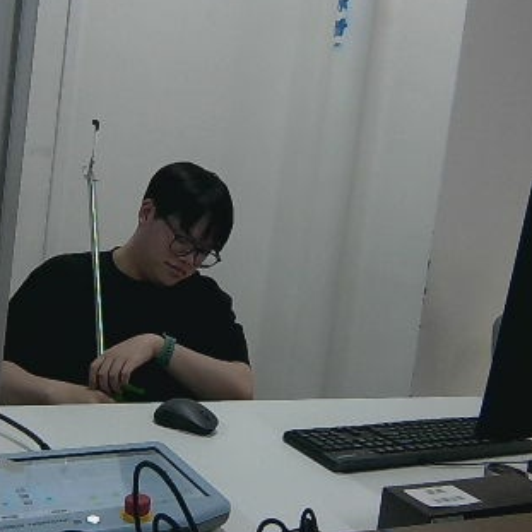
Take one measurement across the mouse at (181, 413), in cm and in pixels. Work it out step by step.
Actual size: about 9.6 cm
Endpoints: (158, 408), (217, 422)
Size in the image = sqrt((217 - 158)^2 + (422 - 408)^2) = 61 px
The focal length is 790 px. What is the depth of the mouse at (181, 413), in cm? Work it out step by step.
Distance = focal length * actual size / size in the image = 790 * 9.6 / 61 = 124.3 cm
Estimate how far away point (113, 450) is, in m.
1.05
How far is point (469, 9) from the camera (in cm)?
229.2
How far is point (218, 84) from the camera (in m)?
2.72
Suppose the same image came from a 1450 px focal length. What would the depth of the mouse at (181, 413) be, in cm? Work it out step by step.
Distance = focal length * actual size / size in the image = 1450 * 9.6 / 61 = 228.2 cm
